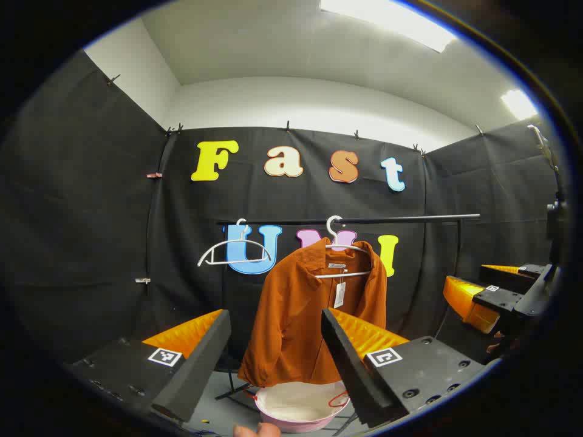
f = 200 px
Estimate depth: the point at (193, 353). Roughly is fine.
7 cm

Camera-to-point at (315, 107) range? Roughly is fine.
149 cm

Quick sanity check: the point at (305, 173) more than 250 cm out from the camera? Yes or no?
no

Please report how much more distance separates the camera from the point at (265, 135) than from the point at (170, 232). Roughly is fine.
20 cm

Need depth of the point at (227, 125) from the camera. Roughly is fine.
120 cm

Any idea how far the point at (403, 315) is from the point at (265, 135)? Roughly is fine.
178 cm

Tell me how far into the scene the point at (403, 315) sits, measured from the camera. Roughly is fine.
111 cm

